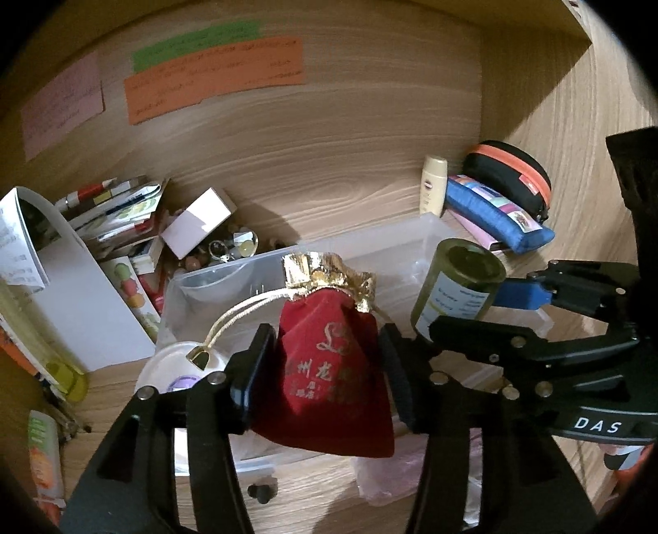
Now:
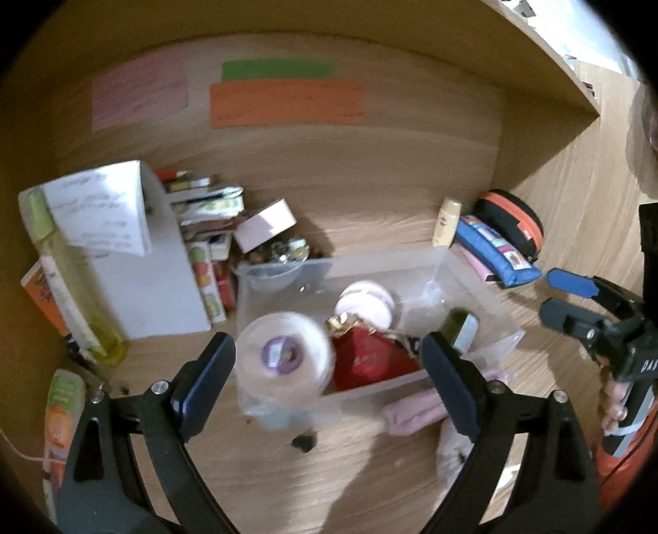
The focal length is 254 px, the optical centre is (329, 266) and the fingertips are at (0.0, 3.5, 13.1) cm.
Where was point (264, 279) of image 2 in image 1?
[204, 288]
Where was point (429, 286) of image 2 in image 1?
[417, 268]
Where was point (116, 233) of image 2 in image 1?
[24, 267]
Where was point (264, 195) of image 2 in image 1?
[202, 187]
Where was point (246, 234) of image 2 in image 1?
[176, 237]
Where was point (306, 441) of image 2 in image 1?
[262, 490]
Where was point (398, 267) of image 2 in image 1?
[371, 249]
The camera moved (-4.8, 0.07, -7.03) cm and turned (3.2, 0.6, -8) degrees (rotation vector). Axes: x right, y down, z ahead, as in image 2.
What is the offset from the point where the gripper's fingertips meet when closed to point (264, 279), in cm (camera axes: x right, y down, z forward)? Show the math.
In image 1: (204, 288)
Lens distortion: too large to triangulate
Estimated depth ~ 28.3 cm
Right of the camera ~ -7.4 cm
Down from the camera ~ 1.6 cm
From the fingertips = (right, down, depth) - fingertips = (-7.4, 1.6, 28.3) - (0.0, 3.5, 13.1) = (-7.4, -1.9, 15.2) cm
If I closed now, would that point be between the fingertips? no
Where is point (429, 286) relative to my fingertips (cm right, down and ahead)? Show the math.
In image 1: (417, 268)
Lens distortion: too large to triangulate
Estimated depth ~ 33.8 cm
Right of the camera ~ 14.2 cm
Down from the camera ~ 2.9 cm
From the fingertips = (right, down, depth) - fingertips = (14.2, 2.9, 33.8) - (0.0, 3.5, 13.1) = (14.2, -0.6, 20.7) cm
If I closed now, would that point be between the fingertips? no
